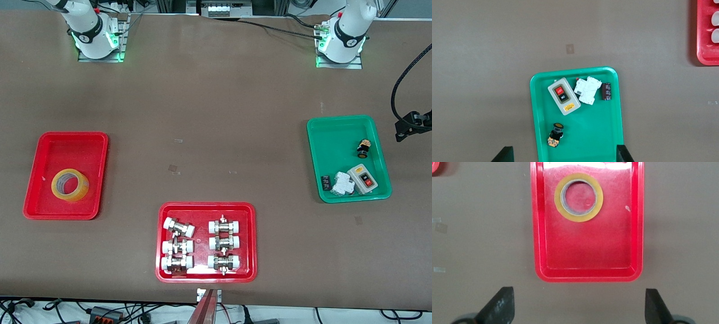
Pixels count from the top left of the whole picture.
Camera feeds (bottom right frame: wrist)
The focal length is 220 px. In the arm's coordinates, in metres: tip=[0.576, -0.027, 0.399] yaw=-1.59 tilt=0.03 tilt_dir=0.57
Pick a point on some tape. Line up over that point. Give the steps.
Tape: pixel (578, 196)
Where the gripper would land: (593, 222)
Error right in the image ≈ -0.038 m
Error up in the image ≈ 0.063 m
Image right, in the arm's axes = (cos(yaw), sin(yaw)) = (cos(-1.59), sin(-1.59)) = (-0.019, -1.000)
Image up, in the arm's axes = (-sin(yaw), cos(yaw)) = (1.000, -0.019)
Move = error right × image right + error up × image up = -0.038 × (-0.019, -1.000) + 0.063 × (1.000, -0.019) = (0.064, 0.037) m
Goal = tip + move = (0.576, -0.027) + (0.064, 0.037) = (0.640, 0.010) m
Length of the move = √(0.064² + 0.037²) = 0.074 m
Lined up already (within 0.02 m)? 0.074 ≥ 0.02, so no
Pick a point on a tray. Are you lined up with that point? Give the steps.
Tray: pixel (589, 248)
Where the gripper would land: (593, 222)
Error right in the image ≈ -0.014 m
Error up in the image ≈ -0.069 m
Image right, in the arm's axes = (cos(yaw), sin(yaw)) = (cos(-1.59), sin(-1.59)) = (-0.019, -1.000)
Image up, in the arm's axes = (-sin(yaw), cos(yaw)) = (1.000, -0.019)
Move = error right × image right + error up × image up = -0.014 × (-0.019, -1.000) + (-0.069) × (1.000, -0.019) = (-0.069, 0.015) m
Goal = tip + move = (0.576, -0.027) + (-0.069, 0.015) = (0.507, -0.012) m
Length of the move = √((-0.069)² + 0.015²) = 0.071 m
Lined up (within 0.02 m)? 0.071 ≥ 0.02, so no
